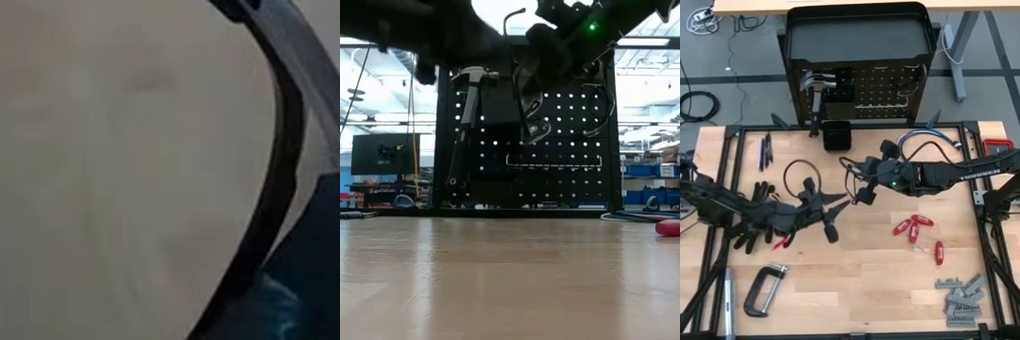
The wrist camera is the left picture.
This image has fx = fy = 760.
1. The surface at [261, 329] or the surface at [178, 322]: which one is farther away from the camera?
surface at [178, 322]
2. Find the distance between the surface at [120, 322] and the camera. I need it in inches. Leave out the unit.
12.2
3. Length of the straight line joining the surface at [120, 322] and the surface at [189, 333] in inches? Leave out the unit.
1.1
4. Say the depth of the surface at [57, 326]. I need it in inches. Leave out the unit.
12.0
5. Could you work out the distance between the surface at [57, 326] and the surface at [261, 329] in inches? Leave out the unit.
9.8
